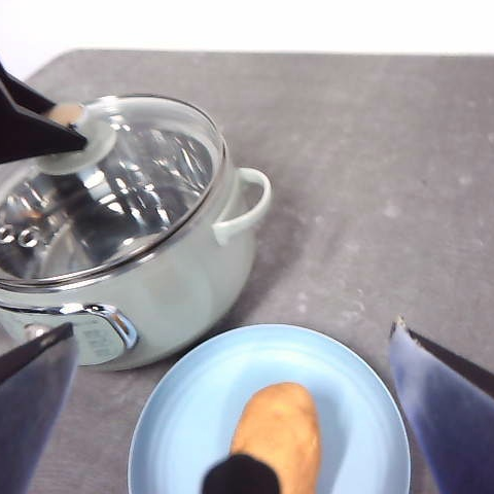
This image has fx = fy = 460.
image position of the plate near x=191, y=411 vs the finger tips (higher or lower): lower
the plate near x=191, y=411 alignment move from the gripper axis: left by 1.3 in; down by 7.6 in
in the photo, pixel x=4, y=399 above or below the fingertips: below
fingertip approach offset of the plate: 7.6 in
